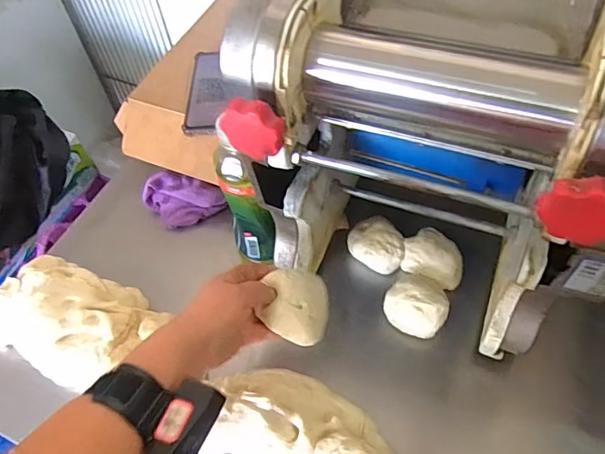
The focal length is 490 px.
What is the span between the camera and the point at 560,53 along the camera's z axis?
13.96 inches

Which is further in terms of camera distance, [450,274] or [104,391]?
[450,274]

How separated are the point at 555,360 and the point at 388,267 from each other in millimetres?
211

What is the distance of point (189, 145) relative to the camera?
65.9cm

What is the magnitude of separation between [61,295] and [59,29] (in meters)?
0.922

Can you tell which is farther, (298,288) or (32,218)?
(32,218)

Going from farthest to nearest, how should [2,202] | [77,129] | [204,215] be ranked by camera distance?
[77,129]
[2,202]
[204,215]

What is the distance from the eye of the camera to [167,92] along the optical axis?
71.1cm

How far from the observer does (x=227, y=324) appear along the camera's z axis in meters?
0.432

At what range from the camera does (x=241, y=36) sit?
32.7 centimetres

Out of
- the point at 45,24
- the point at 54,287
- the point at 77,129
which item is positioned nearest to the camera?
the point at 54,287

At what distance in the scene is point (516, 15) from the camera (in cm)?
37.2

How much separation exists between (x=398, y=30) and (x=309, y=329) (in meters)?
0.277

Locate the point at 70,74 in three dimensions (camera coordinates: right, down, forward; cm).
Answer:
(-59.8, -39.3, 125.3)

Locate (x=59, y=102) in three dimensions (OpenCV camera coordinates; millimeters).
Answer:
(-622, -318, 1246)

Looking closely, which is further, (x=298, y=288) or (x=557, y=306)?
(x=557, y=306)

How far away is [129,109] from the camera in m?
0.706

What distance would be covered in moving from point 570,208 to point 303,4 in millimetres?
209

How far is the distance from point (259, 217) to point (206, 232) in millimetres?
169

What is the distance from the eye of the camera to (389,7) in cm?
39.5

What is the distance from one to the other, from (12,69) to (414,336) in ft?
3.542

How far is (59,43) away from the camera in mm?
1203

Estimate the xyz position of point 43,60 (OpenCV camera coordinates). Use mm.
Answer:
(-627, -403, 1176)
